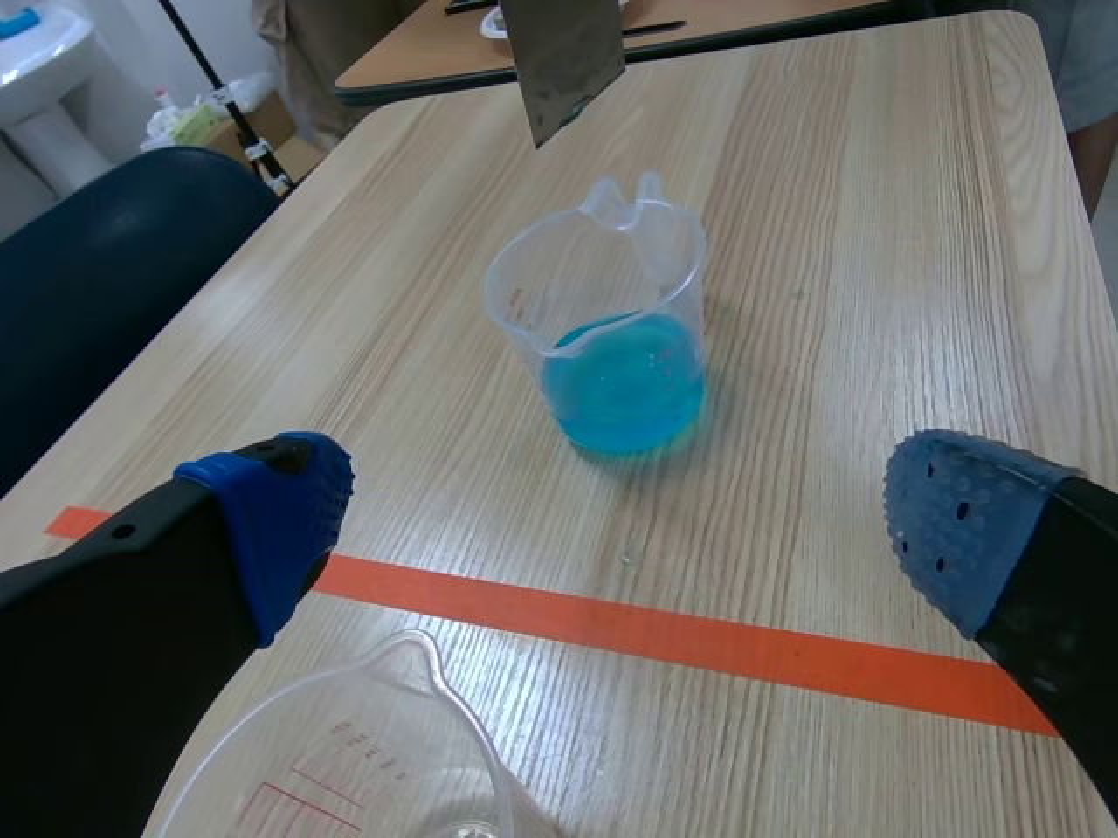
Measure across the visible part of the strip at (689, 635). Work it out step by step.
True size ≈ 1.8 cm
Edge pixels: (684, 665), (693, 617)
Apparent size = √((693 − 684)² + (665 − 617)²) = 49 px
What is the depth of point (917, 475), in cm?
9.2
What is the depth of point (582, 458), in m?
0.328
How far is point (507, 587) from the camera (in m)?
0.292
